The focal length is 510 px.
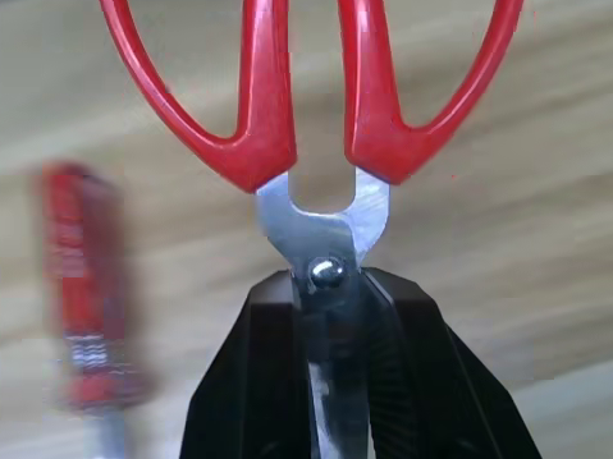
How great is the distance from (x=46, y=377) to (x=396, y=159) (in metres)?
0.142

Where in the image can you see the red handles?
[268, 70]

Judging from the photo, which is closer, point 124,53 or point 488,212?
point 124,53

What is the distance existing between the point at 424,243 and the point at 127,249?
4.09 inches

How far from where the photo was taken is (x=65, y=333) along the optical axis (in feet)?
0.545

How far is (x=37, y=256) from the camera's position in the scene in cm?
18.2

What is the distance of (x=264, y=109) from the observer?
81 millimetres

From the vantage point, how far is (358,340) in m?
0.090

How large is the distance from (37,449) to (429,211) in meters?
0.150

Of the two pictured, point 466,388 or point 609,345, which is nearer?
point 466,388

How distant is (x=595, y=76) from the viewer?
7.56 inches

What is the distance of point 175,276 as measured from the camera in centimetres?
17.5

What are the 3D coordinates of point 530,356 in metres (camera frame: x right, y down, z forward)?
(0.068, 0.039, 0.156)

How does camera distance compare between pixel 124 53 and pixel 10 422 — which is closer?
pixel 124 53

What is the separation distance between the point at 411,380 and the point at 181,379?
4.46 inches

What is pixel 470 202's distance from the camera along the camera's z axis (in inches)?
6.90

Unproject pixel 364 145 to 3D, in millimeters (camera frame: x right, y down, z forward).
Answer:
(10, -14, 85)

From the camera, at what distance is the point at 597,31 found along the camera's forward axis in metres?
0.200

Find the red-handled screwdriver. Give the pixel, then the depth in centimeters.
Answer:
[88,302], 17.0 centimeters
